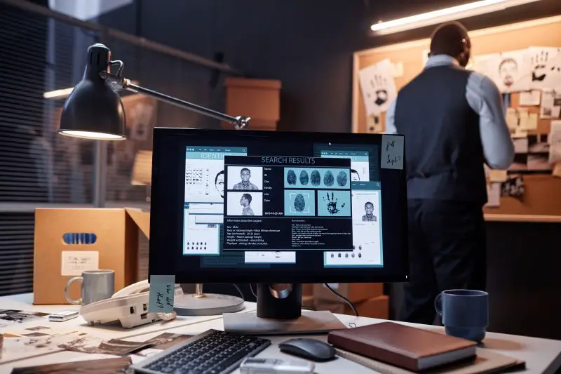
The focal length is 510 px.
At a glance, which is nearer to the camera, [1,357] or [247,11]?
[1,357]

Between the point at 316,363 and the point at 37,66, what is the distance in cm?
238

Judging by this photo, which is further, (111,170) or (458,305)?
(111,170)

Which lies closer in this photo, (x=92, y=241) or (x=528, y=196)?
(x=92, y=241)

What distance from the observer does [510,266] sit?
8.66 feet

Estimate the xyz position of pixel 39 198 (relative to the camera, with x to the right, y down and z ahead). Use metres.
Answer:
(-1.23, 0.06, 2.59)

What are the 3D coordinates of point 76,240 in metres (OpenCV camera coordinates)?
(-0.56, 0.15, 1.40)

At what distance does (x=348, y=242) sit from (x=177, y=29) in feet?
11.4

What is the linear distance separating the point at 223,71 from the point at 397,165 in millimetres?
2621

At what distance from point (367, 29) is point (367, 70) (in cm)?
28

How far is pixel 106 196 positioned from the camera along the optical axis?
273cm

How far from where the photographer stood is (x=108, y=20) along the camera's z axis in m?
4.34

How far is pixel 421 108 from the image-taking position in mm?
2090

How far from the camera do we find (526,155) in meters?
2.56

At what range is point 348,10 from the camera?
3.31 m

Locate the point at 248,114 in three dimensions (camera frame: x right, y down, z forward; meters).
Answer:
(-0.20, -0.45, 3.18)

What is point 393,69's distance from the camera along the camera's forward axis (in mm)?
3012

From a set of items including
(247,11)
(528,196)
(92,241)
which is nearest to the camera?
(92,241)

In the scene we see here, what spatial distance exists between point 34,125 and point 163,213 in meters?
1.85

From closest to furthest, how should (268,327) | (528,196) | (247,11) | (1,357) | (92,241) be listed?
(1,357)
(268,327)
(92,241)
(528,196)
(247,11)

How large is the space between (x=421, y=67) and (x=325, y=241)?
2.11 metres

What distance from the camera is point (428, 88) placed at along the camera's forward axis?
2.09 metres

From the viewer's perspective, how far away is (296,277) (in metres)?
1.09
